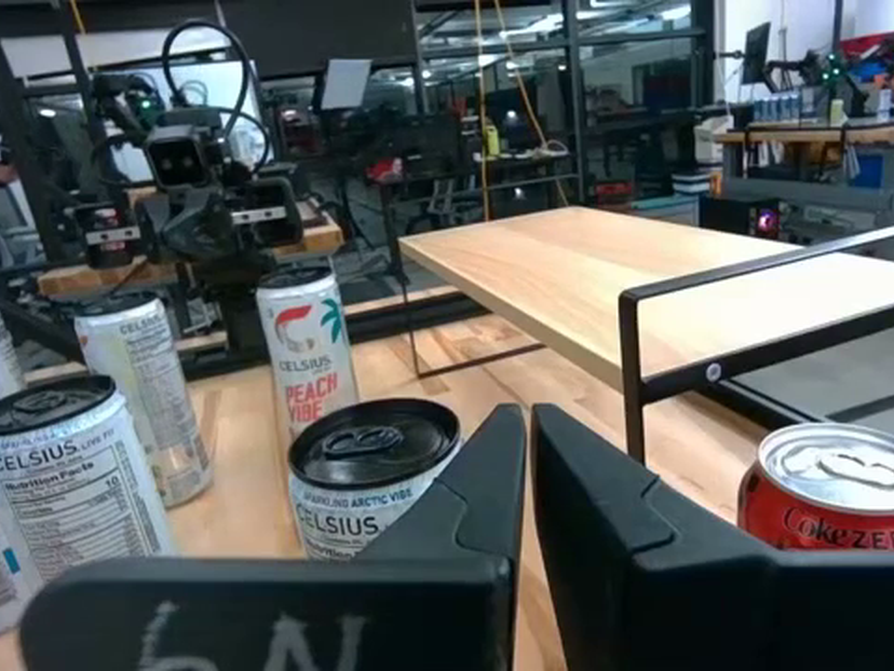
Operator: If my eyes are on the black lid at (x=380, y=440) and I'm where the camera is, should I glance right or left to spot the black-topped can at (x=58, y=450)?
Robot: left
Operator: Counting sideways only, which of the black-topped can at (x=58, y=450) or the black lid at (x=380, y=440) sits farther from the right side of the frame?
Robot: the black-topped can
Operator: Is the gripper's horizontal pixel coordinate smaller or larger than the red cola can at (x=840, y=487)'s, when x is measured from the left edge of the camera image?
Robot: smaller
